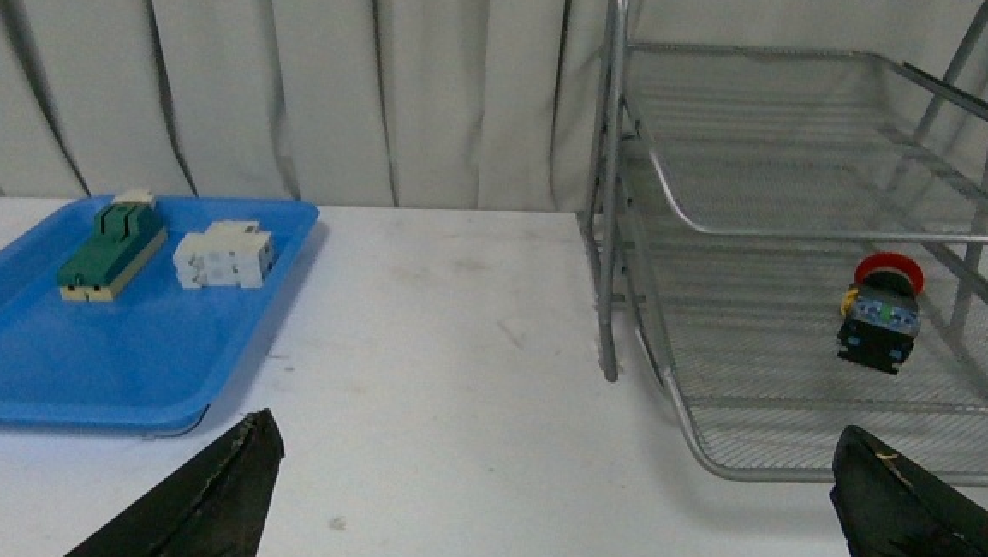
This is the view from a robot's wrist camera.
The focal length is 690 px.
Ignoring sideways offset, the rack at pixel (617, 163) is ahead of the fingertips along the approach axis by 408 millimeters.
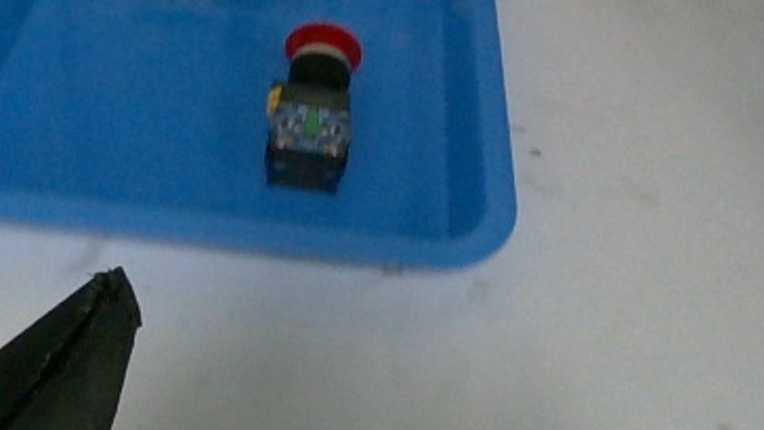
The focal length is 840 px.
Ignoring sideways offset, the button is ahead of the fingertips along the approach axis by 245 millimeters.
